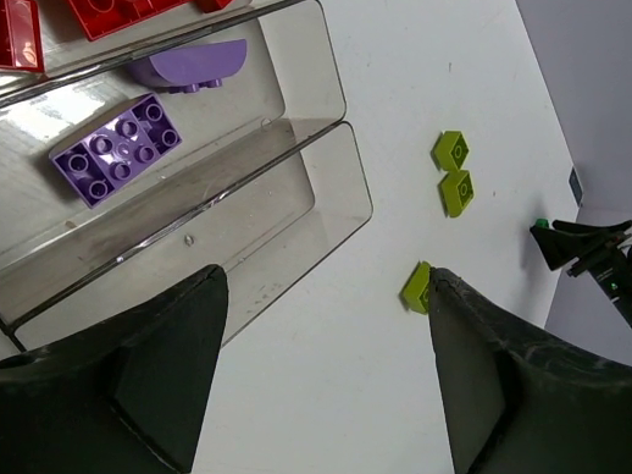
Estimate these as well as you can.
Facing the camera, which way do I nudge the green brick at 456,188 so it gets nearer the purple brick at 112,152, my left or right? Answer: Right
Taking x to grow rightward, would the offset dx = x_centre - x_object for the purple brick at 112,152 be negative or positive? Answer: Positive
Is the claim 'the green brick at 456,188 is nearer the camera than the purple brick at 112,152' false? Answer: Yes
Is `depth(the green brick at 456,188) - depth(the purple brick at 112,152)` negative or positive? Answer: Positive
